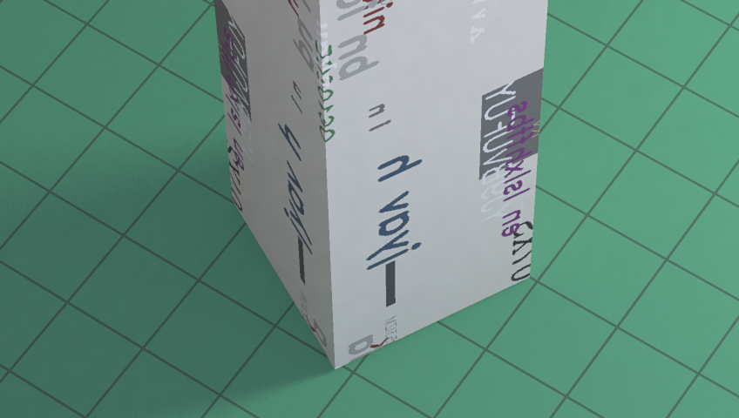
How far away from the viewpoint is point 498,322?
3.068 ft

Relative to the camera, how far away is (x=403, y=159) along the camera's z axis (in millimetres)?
847

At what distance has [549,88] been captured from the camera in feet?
3.21

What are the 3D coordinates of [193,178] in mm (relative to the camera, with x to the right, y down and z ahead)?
(-55, -10, 963)

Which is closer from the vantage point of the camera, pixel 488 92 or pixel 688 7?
pixel 488 92

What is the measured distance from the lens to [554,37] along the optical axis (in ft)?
3.25

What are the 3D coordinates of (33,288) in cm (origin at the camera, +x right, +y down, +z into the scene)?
(-10.3, 2.4, 94.3)

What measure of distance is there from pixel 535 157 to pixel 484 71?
5.9 cm

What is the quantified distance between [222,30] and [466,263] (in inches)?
4.16

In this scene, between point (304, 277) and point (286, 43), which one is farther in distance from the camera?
point (304, 277)

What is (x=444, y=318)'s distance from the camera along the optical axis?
0.94 meters

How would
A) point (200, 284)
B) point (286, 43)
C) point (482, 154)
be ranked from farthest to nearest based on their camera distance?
point (200, 284) > point (482, 154) > point (286, 43)

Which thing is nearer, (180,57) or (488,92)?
(488,92)

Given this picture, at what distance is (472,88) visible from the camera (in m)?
0.83

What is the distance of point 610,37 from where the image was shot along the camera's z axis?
99.0 centimetres

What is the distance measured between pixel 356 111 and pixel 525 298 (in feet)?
0.48

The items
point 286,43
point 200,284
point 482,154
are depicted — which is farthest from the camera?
point 200,284

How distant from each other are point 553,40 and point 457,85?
0.539ft

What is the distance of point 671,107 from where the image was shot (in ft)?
3.20

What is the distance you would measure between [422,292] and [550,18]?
0.12m

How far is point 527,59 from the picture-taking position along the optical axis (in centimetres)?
83.8

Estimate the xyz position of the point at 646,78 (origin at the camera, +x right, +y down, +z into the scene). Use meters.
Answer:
(0.088, -0.041, 0.981)

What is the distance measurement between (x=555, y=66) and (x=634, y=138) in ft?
0.12
